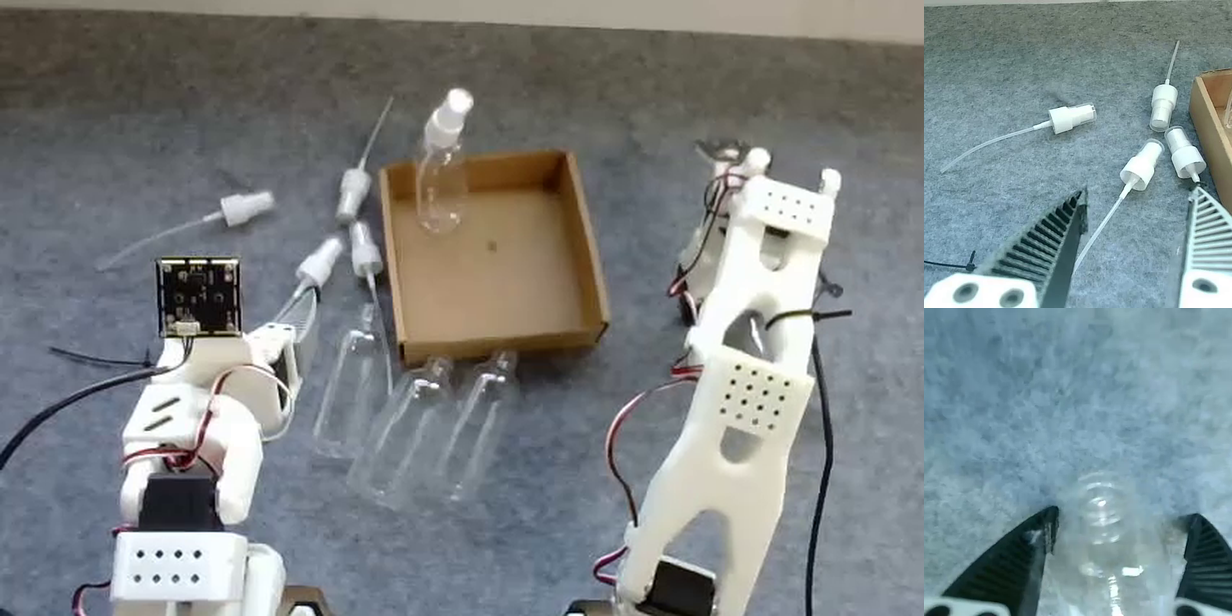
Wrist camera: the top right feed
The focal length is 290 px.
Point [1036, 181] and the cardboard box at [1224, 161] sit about 5.8 inches from each other.
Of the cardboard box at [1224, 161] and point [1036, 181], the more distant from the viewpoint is point [1036, 181].
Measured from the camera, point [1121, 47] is 13.2 inches away.
